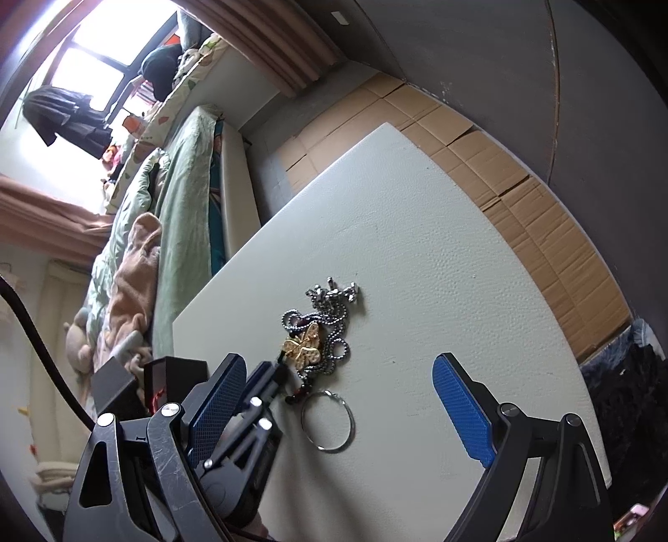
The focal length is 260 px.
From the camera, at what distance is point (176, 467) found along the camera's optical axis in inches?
1.73

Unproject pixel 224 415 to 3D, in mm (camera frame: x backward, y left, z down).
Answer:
(-81, 43, 48)

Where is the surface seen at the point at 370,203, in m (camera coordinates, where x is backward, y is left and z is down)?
(-0.206, -0.028, -0.070)

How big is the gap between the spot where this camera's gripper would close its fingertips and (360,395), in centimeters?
6.2

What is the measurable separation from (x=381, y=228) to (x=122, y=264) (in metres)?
0.638

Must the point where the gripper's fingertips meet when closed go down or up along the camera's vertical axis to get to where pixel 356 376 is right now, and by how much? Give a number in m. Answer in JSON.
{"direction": "down", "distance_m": 0.028}

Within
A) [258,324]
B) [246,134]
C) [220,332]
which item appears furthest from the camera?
[246,134]

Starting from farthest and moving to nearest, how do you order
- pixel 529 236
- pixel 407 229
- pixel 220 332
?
1. pixel 529 236
2. pixel 220 332
3. pixel 407 229

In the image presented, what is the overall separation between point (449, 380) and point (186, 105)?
176.5 centimetres

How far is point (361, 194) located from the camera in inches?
8.43

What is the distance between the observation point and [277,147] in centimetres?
117.4

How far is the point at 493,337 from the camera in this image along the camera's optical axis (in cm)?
13.1

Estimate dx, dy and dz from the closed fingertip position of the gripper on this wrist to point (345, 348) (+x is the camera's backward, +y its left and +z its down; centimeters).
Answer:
(-6.0, -0.4, 0.9)

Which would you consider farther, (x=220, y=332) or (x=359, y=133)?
(x=359, y=133)

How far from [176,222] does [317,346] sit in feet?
1.831

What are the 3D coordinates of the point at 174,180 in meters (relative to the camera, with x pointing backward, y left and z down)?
(-0.651, 0.522, -0.342)

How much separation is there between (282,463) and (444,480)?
0.144 m

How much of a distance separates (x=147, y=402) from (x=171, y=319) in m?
0.168

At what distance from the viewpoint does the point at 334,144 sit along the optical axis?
0.937 m

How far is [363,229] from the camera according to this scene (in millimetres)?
205

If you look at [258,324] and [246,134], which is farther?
[246,134]

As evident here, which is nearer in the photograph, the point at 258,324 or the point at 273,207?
the point at 258,324

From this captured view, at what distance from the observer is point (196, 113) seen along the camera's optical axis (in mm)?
960

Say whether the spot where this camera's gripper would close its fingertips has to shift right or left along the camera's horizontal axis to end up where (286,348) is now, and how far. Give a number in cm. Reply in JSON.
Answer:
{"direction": "left", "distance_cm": 4.5}

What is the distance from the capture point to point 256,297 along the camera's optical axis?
0.261 meters

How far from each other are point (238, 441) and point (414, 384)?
0.407 feet

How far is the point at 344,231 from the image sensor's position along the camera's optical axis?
21.5cm
